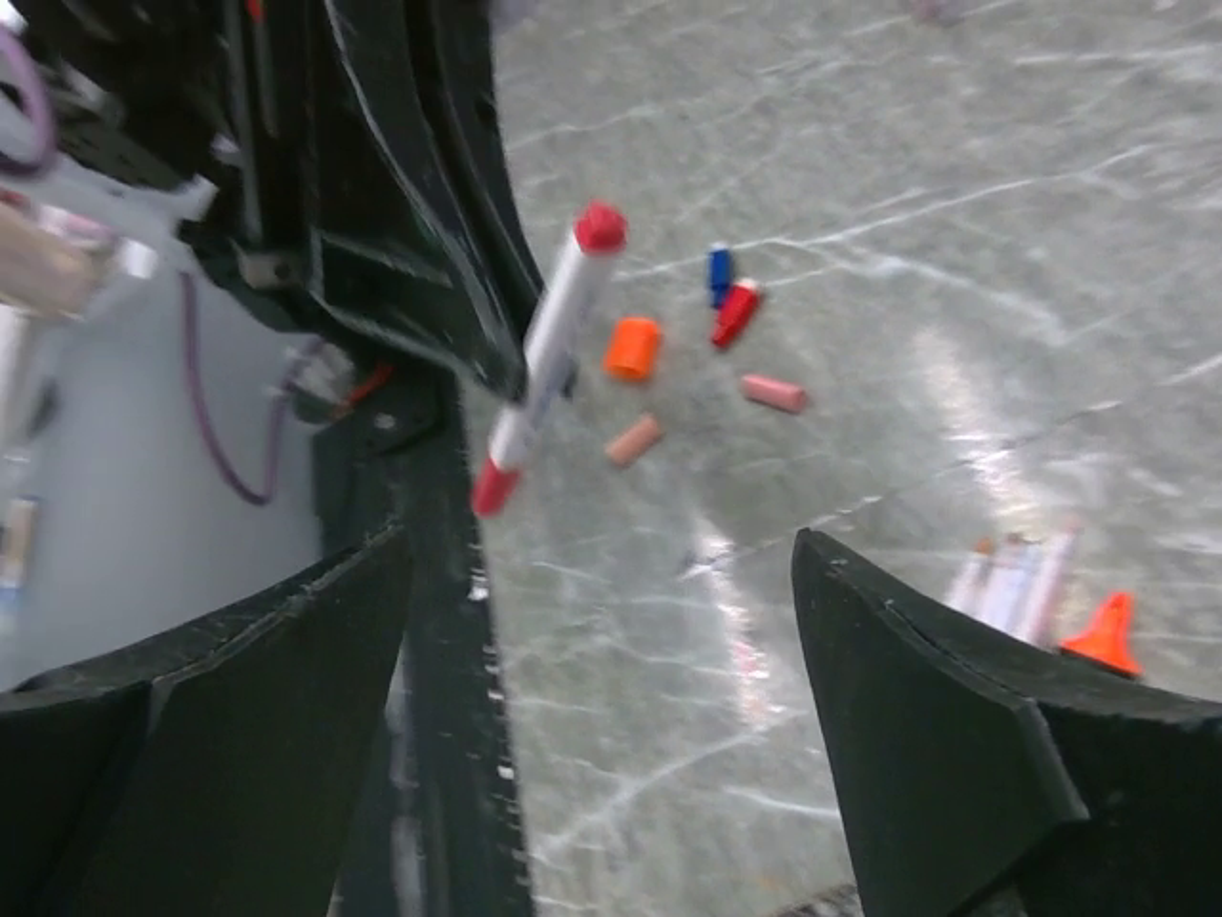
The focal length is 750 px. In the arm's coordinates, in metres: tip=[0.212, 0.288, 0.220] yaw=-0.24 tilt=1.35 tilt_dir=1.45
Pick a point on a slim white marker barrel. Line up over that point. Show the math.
Slim white marker barrel: pixel (596, 243)
Spot straight below the gripper: (839, 689)
Offset right in the picture ≈ 0.003 m
Offset up in the picture ≈ 0.069 m
Picture right, in the arm's axes = (cos(yaw), sin(yaw)) = (cos(-0.24), sin(-0.24)) = (0.971, -0.238)
Picture up, in the arm's axes = (-sin(yaw), cos(yaw)) = (0.238, 0.971)
Move = offset right * picture right + offset up * picture up = 0.003 * (0.971, -0.238) + 0.069 * (0.238, 0.971) = (0.019, 0.066) m
New position = tip + move = (0.212, 0.288) + (0.019, 0.066) = (0.231, 0.354) m
Distance to move = sqrt(0.019^2 + 0.066^2) = 0.069 m
Lined up to begin with (within 0.02 m)? 0.069 >= 0.02, so no
